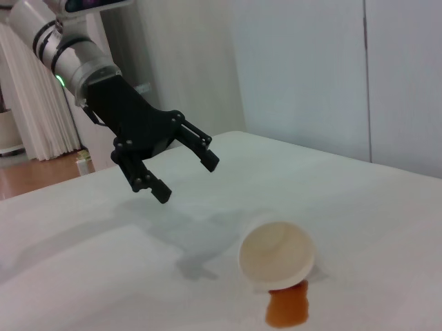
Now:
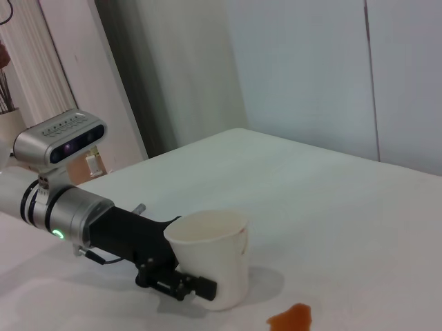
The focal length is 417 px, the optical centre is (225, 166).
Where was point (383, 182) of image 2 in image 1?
[375, 181]
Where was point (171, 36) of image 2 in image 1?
[171, 43]
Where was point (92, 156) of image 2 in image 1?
[83, 160]
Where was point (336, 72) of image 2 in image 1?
[334, 78]
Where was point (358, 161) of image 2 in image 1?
[352, 163]
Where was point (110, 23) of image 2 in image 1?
[110, 29]
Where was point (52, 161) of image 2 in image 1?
moved
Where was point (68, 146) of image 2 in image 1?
moved
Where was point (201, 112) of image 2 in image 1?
[197, 118]
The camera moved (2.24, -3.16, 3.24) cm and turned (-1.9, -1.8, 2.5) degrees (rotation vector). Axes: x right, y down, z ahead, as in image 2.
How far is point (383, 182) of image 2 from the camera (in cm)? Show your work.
Same point in image 1: (375, 181)
Lens distortion: small
With the camera's turn undone = (375, 181) rotated by (1.9, 1.8, -2.5) degrees = (390, 160)
Disparity in y = 160 − 182 = -22 px
Pixels from centre = 160 − 166 = -6 px
Depth = (focal length × move down − pixels from centre × move ahead) ÷ disparity = (417 × (-3.16) − (-6) × 3.24) ÷ (-22) = (-1317.72 − (-19.44)) ÷ (-22) = -1298.28 ÷ (-22) = 59.0 cm
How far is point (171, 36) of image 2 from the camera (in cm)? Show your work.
Same point in image 1: (171, 43)
Lens distortion: small
With the camera's turn undone = (171, 43) rotated by (1.9, 1.8, -2.5) degrees = (178, 31)
Disparity in x = 178 − 171 = 7 px, too small to triangulate
Estimated depth ≈ 151.0 cm
